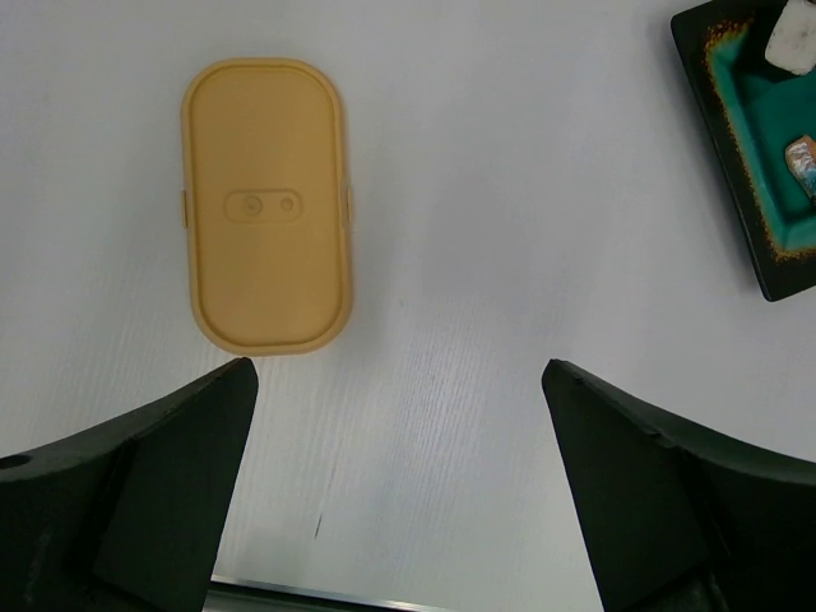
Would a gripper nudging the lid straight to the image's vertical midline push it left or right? right
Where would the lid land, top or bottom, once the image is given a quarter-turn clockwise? top
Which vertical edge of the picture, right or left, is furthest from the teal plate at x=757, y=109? left
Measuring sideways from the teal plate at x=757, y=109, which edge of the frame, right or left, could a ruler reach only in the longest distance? left
